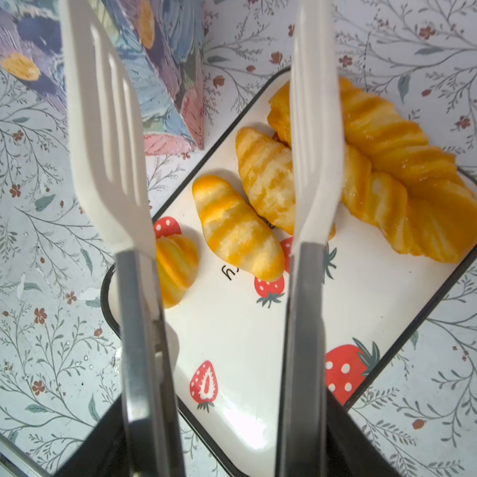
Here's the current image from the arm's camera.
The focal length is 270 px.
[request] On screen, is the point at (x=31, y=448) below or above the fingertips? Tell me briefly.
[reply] In the picture, the point at (x=31, y=448) is below the fingertips.
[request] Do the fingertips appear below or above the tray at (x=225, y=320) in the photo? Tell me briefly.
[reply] In the photo, the fingertips are below the tray at (x=225, y=320).
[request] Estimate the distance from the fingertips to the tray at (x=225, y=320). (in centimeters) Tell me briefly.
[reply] Approximately 19.9cm.
